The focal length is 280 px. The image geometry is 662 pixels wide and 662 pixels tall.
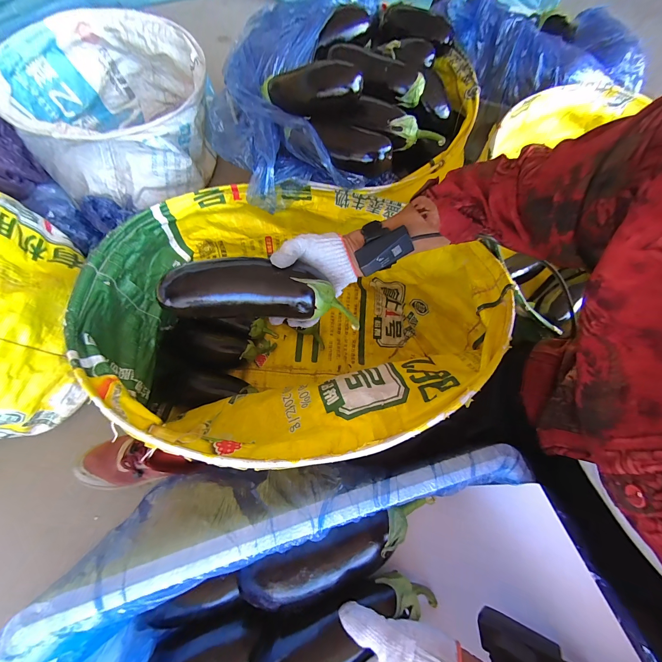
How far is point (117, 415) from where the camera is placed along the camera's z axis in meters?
0.315

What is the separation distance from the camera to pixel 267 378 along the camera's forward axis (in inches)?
25.79

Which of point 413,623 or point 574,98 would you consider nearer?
point 413,623

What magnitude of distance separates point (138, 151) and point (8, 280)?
44.0 centimetres

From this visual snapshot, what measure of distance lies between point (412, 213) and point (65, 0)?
1.823 metres

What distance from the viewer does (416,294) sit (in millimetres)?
608

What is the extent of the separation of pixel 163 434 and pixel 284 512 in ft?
0.532

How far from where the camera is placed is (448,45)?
652 mm

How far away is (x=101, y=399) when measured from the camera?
321 mm

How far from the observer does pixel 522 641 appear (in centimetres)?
27.7

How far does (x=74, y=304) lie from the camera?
38.4cm

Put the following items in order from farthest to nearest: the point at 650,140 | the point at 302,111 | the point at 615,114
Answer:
the point at 615,114 > the point at 302,111 > the point at 650,140

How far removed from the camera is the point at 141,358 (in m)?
0.487

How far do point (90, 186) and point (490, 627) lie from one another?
3.802 feet

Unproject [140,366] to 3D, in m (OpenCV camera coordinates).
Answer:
(-0.325, 0.061, 0.483)

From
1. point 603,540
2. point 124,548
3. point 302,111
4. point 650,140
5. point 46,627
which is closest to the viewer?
point 650,140

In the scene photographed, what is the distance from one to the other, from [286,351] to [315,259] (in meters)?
0.341

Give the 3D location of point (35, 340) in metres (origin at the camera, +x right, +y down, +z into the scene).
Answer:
(-0.539, 0.017, 0.517)

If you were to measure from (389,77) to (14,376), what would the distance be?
34.50 inches

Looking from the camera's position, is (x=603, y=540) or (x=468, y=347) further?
(x=468, y=347)

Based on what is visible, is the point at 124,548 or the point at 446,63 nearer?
the point at 124,548

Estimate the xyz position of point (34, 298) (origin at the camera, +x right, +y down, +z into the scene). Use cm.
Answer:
(-53.0, -5.9, 50.8)

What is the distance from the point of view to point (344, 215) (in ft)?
1.882
